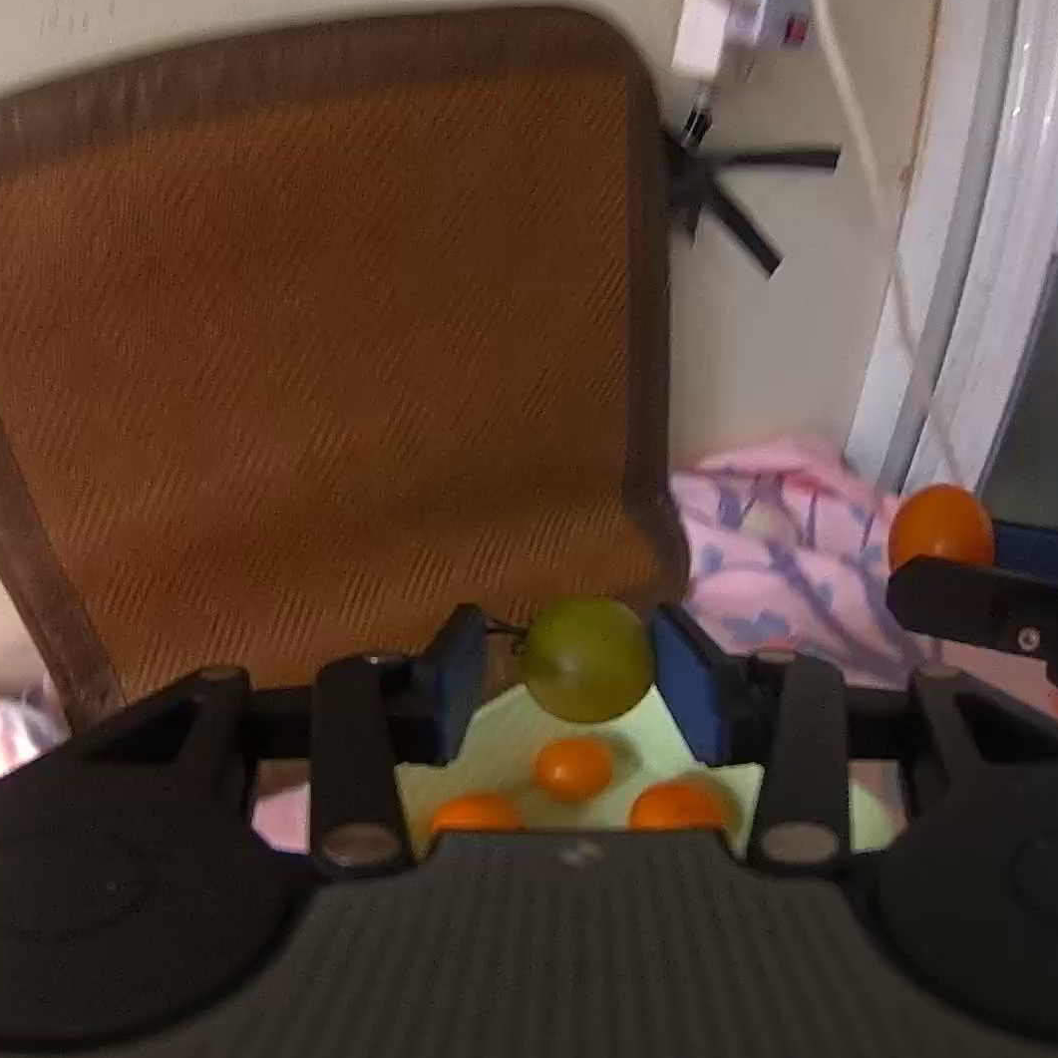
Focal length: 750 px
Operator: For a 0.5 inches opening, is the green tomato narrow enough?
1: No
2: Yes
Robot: 1
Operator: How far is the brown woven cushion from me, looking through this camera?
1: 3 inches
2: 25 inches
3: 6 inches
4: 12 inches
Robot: 4
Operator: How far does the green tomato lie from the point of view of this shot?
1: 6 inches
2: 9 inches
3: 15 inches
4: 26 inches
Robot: 1
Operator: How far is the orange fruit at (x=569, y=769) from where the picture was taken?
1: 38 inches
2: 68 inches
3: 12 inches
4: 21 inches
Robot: 3
